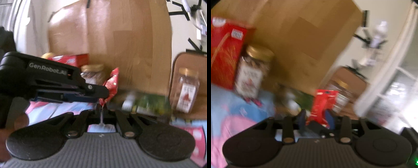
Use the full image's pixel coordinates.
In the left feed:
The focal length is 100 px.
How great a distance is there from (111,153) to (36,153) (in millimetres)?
40

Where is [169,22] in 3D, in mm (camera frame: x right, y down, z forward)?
(279, -247, 259)

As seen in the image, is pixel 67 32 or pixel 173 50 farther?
pixel 67 32

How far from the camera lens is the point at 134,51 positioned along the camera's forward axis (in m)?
0.372

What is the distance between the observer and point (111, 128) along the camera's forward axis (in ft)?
0.728

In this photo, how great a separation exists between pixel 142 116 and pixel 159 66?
0.349 metres

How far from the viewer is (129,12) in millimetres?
317

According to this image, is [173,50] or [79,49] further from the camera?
[79,49]

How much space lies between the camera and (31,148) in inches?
1.33

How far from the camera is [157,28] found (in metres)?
0.293

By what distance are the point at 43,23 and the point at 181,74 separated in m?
0.909

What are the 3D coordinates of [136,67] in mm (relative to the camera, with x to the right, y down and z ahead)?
(150, -66, 392)

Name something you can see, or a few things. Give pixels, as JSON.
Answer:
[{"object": "dark box", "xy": [146, 103]}]

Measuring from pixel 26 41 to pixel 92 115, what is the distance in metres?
0.783

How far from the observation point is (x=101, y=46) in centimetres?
42.9

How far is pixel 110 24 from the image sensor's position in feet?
1.229

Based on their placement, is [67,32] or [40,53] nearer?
[67,32]

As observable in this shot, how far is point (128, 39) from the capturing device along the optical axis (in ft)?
1.196
